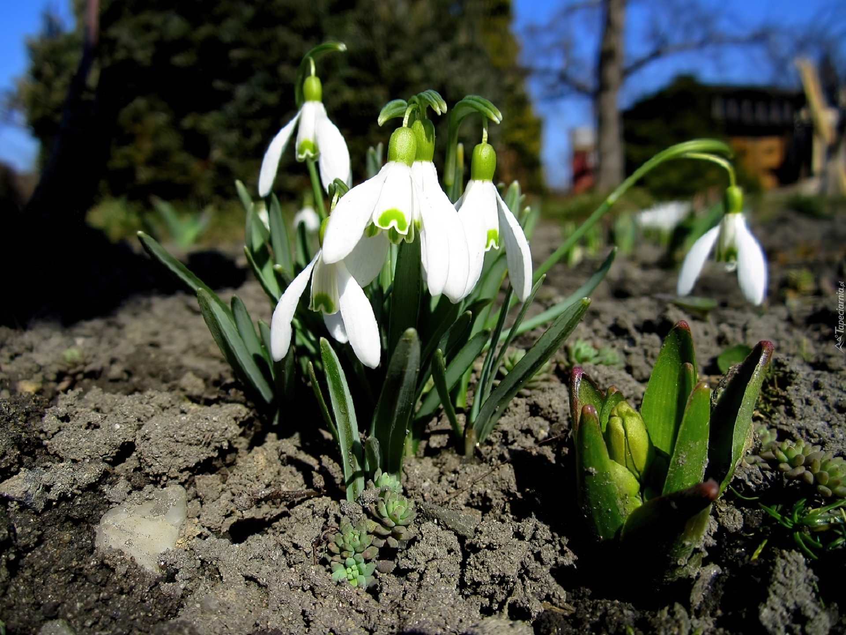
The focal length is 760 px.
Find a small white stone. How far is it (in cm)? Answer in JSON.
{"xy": [145, 527], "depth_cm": 20.4}
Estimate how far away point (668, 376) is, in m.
0.186
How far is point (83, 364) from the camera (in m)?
0.281
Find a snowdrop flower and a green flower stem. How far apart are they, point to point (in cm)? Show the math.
Snowdrop flower: at (438, 224), depth ~ 16.8 cm
Green flower stem: at (631, 181), depth ~ 24.7 cm
Difference across the image ~ 6.9 cm
Depth difference = 24.7 - 16.8 = 7.9 cm
Straight-line distance = sqrt(difference across the image**2 + depth difference**2) = sqrt(6.9**2 + 7.9**2) = 10.5 cm
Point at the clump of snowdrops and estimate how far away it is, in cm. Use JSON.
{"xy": [401, 284], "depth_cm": 19.2}
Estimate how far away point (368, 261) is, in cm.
18.1
